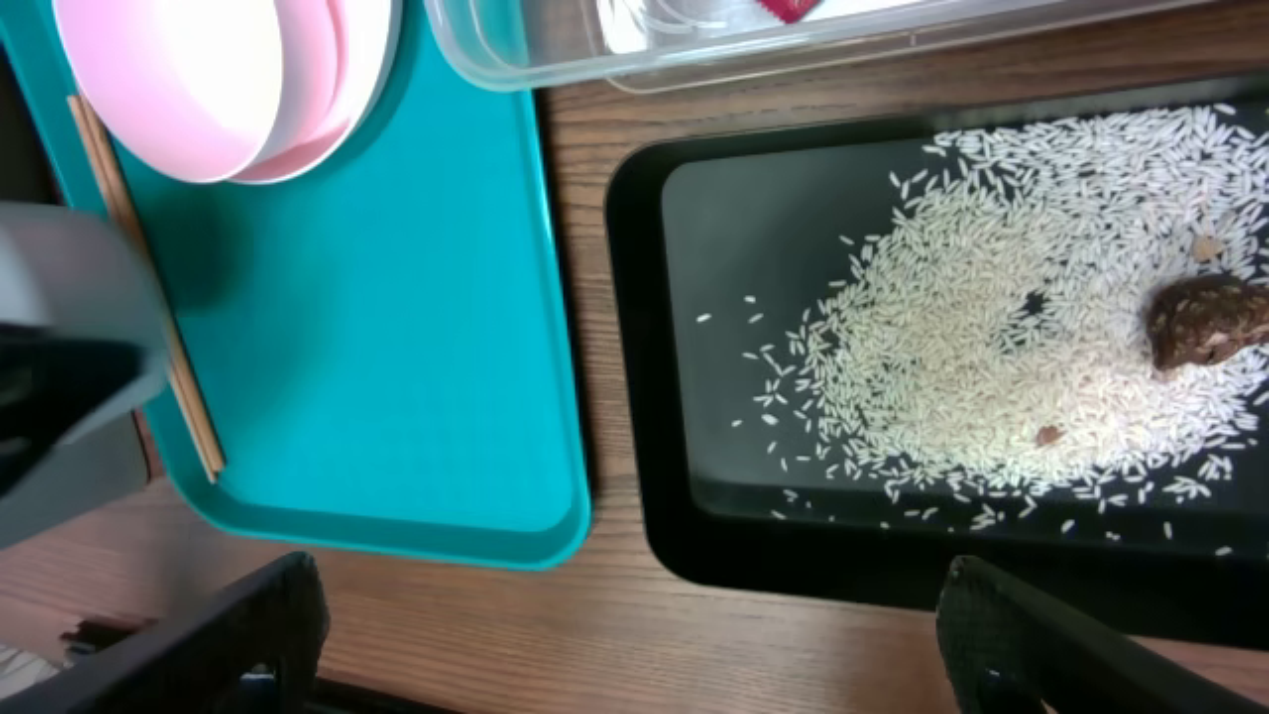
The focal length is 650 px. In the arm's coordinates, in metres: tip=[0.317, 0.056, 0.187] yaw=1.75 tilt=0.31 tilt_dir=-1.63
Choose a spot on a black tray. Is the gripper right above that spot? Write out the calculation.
Black tray: at (734, 205)
Spot straight below the gripper: (770, 285)
Offset right in the picture ~ -0.016 m
Offset up in the picture ~ 0.032 m
Picture right, in the arm's axes = (cos(yaw), sin(yaw)) = (cos(1.75), sin(1.75)) = (-0.178, 0.984)
Picture up, in the arm's axes = (-sin(yaw), cos(yaw)) = (-0.984, -0.178)
Move = offset right * picture right + offset up * picture up = -0.016 * (-0.178, 0.984) + 0.032 * (-0.984, -0.178) = (-0.029, -0.021) m
Goal = tip + move = (0.317, 0.056) + (-0.029, -0.021) = (0.288, 0.035) m
Length of the move = sqrt((-0.029)**2 + (-0.021)**2) = 0.036 m
Lined up (within 0.02 m)? 0.036 >= 0.02, so no
